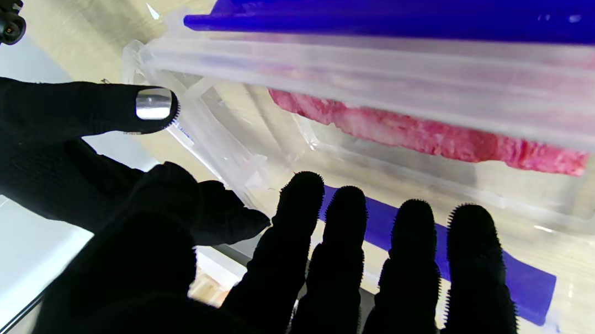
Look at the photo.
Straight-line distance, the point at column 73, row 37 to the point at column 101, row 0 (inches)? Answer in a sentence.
Measured in 3D, the distance from the point at column 73, row 37 to the point at column 101, row 0 is 6.0 in.
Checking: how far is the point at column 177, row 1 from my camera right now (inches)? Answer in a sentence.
Along the camera's viewing axis, the point at column 177, row 1 is 7.3 in out.
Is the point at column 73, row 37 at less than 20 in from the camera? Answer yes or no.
yes
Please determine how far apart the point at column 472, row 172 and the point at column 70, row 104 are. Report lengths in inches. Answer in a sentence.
The point at column 70, row 104 lies at a distance from the point at column 472, row 172 of about 7.4 in.
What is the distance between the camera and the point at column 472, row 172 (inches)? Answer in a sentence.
The depth at the point at column 472, row 172 is 6.0 in.
